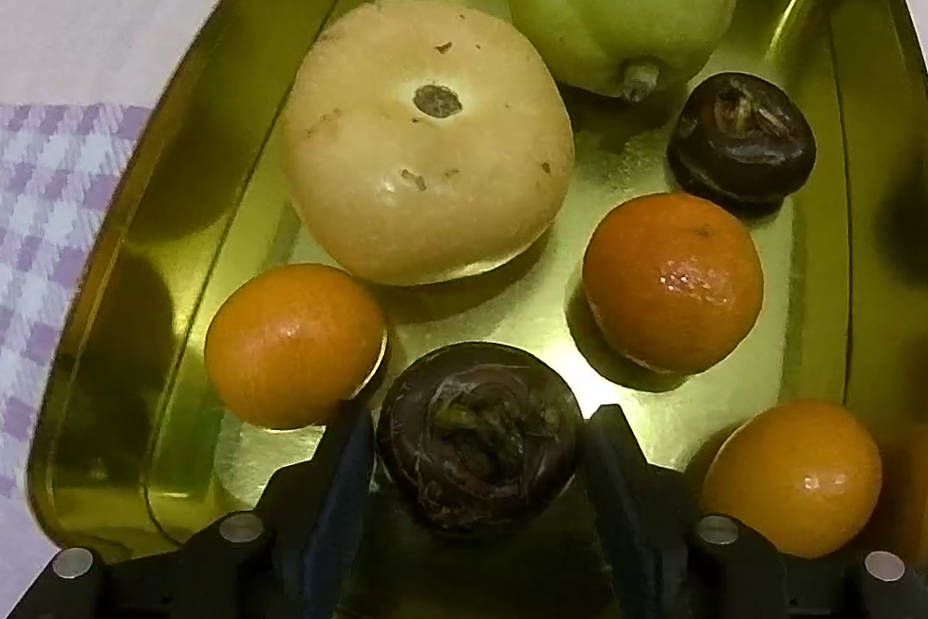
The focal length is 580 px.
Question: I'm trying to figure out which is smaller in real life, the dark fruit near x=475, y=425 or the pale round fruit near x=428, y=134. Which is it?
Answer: the dark fruit

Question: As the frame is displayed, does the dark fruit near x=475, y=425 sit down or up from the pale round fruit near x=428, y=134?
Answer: down

